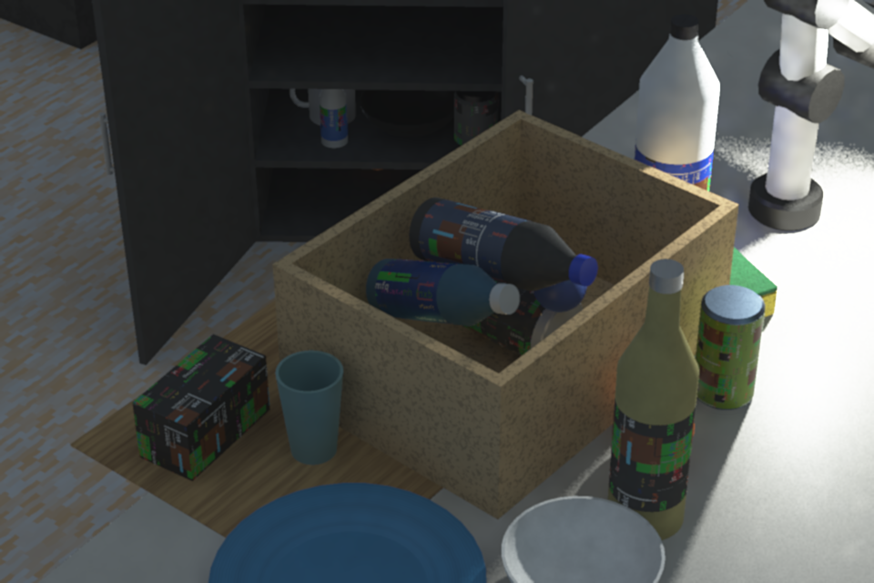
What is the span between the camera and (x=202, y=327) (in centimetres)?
330.5

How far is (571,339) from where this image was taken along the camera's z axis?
175.7cm

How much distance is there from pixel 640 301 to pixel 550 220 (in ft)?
0.99

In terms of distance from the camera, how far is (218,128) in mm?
3255

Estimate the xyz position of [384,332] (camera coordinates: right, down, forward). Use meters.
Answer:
(-0.051, 0.040, 1.770)

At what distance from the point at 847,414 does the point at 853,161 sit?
1.655 feet

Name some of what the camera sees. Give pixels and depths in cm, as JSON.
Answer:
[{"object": "bottle", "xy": [438, 291], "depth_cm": 184.0}]

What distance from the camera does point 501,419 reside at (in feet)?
5.62

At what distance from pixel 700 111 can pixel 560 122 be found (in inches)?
46.43

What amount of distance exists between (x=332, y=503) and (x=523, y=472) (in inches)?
7.53

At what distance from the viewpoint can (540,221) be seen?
213.0cm

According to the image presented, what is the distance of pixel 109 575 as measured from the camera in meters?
1.73

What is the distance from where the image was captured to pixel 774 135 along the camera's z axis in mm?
2150

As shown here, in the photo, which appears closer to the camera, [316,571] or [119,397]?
[316,571]

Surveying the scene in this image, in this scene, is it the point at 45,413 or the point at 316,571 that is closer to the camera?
the point at 316,571

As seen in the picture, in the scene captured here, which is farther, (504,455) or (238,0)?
(238,0)

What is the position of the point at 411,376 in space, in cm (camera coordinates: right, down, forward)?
(-2.5, 8.3, 177.4)

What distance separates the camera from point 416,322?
80.27 inches
